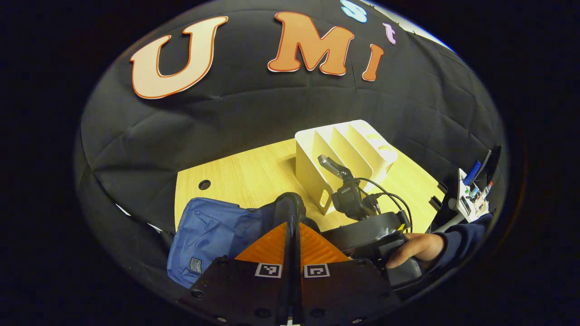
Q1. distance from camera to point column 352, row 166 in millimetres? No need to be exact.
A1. Around 488 mm.

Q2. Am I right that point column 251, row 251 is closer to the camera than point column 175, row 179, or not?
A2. Yes

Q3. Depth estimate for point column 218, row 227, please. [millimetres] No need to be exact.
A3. Depth: 271 mm.

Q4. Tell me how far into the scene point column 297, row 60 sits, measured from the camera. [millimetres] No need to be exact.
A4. Somewhere near 367 mm.

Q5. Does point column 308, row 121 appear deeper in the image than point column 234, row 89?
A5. Yes

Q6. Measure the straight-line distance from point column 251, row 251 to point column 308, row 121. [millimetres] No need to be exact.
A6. 639 mm

